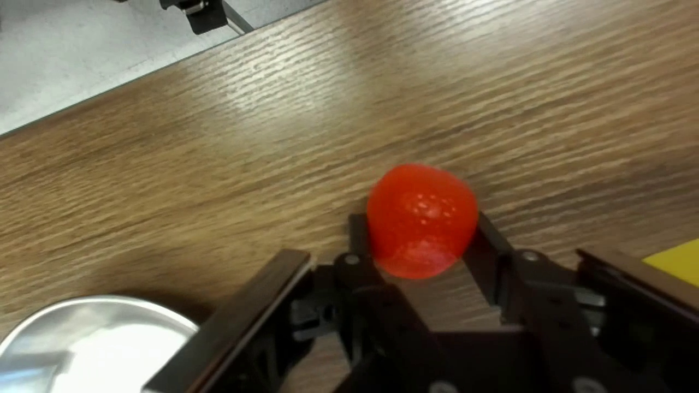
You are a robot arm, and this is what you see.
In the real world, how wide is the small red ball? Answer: approx. 4.2 cm
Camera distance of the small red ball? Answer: approx. 14.4 cm
